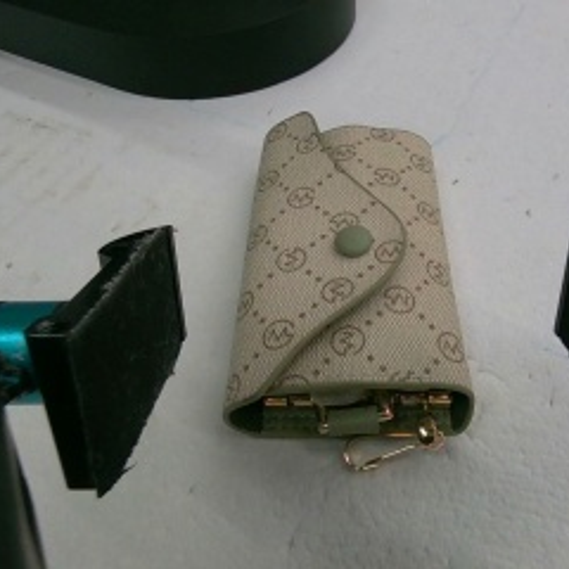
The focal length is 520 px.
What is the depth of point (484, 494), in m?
0.127
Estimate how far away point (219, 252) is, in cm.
17.8
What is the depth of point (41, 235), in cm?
18.5
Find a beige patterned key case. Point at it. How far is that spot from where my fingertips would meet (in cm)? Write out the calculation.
Where the fingertips would meet: at (369, 314), depth ≈ 11.2 cm
Beige patterned key case: at (349, 356), depth ≈ 12.5 cm
Forward = object depth − fingertip depth = 12.5 − 11.2 = 1.3 cm
Right of the fingertips ≈ -0.4 cm
Down from the fingertips ≈ 1.1 cm
Straight-line distance = √(forward² + right² + down²) = √(1.3² + (-0.4)² + 1.1²) = 1.7 cm
